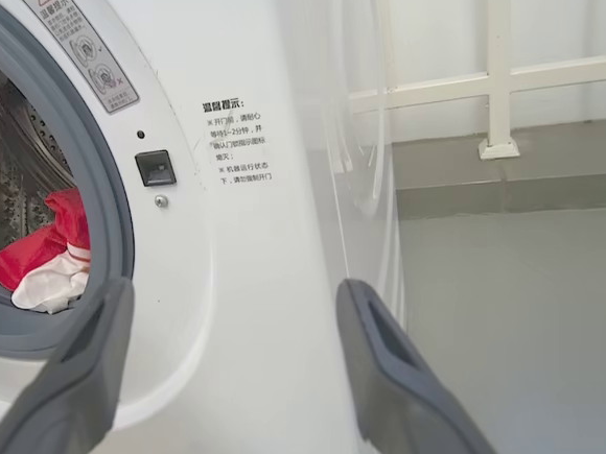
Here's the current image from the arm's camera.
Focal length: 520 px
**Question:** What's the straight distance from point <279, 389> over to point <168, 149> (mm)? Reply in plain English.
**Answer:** Between point <279, 389> and point <168, 149>, the distance is 180 mm.

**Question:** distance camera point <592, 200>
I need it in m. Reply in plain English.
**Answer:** The camera sees point <592, 200> at a depth of 0.997 m.

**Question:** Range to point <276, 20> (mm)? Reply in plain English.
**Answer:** The camera sees point <276, 20> at a depth of 231 mm.

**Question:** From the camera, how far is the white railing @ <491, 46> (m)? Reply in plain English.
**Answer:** The white railing @ <491, 46> appears at a camera distance of 0.970 m.

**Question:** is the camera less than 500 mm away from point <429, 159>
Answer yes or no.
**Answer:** No.

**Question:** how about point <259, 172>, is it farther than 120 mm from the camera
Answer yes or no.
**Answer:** Yes.

